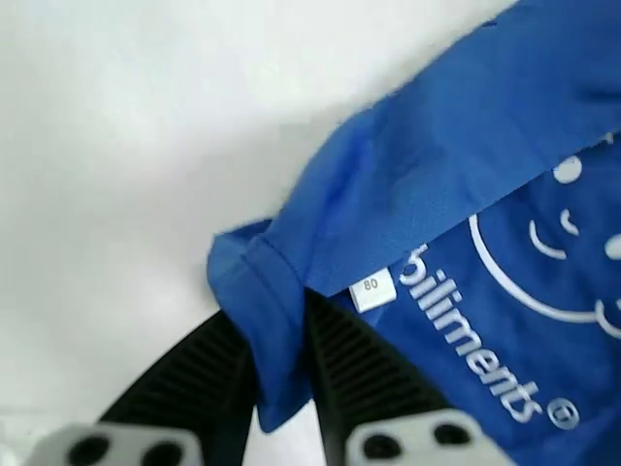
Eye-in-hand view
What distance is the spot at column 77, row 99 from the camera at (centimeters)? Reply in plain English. The distance between the lens and the spot at column 77, row 99 is 21.5 cm.
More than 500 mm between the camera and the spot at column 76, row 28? No
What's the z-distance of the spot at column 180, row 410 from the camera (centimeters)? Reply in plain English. In camera coordinates, the spot at column 180, row 410 has a depth of 8.5 cm.
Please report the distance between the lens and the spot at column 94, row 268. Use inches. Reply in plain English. From the lens, the spot at column 94, row 268 is about 9.0 in away.
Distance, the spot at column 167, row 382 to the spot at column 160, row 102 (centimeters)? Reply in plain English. The distance from the spot at column 167, row 382 to the spot at column 160, row 102 is 15.7 cm.
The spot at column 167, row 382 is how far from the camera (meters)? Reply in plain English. In this image, the depth of the spot at column 167, row 382 is roughly 0.091 m.
